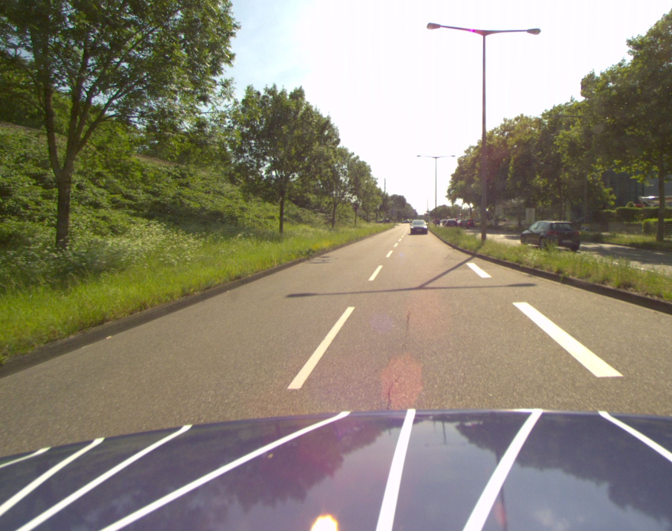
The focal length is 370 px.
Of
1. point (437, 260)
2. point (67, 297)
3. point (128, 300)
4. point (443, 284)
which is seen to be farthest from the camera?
point (437, 260)

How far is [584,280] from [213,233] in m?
17.1

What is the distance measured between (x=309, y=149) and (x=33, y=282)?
19600 millimetres

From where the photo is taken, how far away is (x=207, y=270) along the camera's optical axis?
1173 centimetres

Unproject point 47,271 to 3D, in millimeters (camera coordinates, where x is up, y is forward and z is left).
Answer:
(-41, 9974, 6243)

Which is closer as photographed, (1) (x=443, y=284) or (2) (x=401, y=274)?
(1) (x=443, y=284)

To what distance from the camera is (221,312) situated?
25.4 feet

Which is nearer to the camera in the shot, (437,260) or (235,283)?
(235,283)

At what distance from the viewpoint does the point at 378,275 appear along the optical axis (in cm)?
1108

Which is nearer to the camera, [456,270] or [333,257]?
[456,270]

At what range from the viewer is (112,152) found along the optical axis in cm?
1196

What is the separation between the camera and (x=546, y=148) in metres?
31.0

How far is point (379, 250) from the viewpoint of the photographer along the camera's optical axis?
1936cm

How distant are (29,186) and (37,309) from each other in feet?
39.7

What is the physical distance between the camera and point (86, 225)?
14.8m

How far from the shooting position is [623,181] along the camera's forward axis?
62.2 metres

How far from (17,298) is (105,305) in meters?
2.15

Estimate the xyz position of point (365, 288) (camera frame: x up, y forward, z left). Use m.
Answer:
(-0.54, 9.16, -0.80)

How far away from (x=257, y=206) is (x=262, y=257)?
67.3ft

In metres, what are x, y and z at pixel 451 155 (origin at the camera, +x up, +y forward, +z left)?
(14.90, 47.74, -15.87)

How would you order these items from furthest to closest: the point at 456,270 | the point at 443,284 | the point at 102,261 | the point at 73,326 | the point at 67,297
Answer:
1. the point at 456,270
2. the point at 102,261
3. the point at 443,284
4. the point at 67,297
5. the point at 73,326

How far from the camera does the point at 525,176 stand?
32.6 m

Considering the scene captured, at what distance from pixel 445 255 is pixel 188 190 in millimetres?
17889
